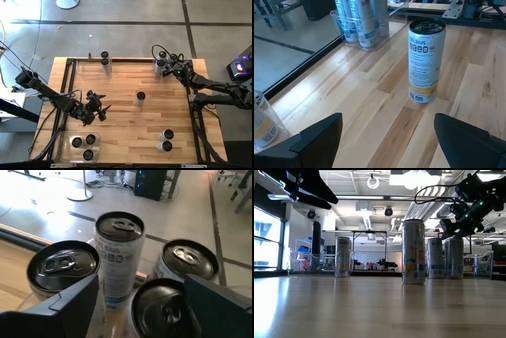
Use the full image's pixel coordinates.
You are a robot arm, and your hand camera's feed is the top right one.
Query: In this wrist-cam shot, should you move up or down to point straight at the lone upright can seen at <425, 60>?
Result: up
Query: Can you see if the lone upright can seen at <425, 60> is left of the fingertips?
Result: no
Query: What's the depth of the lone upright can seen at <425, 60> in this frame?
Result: 26.2 cm
